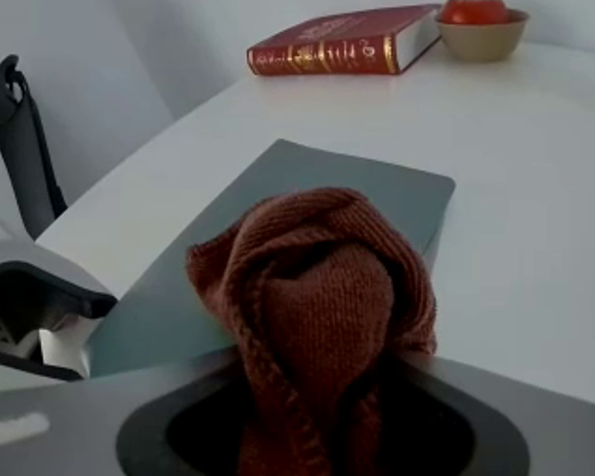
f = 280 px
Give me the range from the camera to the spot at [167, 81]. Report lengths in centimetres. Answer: Looks like 112.9 cm.
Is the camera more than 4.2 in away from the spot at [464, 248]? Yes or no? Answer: yes
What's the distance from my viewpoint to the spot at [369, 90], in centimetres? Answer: Looks like 28.9 cm.
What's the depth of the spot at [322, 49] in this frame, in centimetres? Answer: Roughly 32.6 cm from the viewpoint.
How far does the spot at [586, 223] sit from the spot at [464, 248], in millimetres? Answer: Estimated: 78 mm.
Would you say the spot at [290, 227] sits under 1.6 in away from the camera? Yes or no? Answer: no
